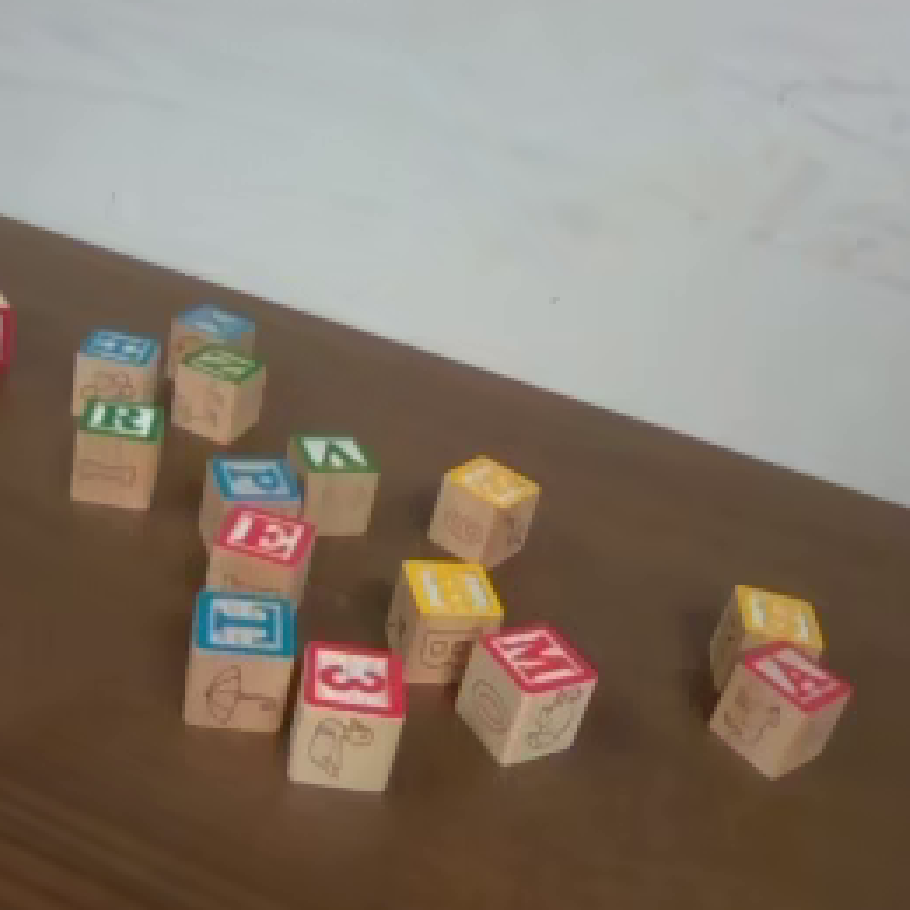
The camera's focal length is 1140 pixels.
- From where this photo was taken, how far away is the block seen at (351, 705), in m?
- Around 0.329 meters.
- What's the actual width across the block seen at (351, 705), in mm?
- About 30 millimeters.
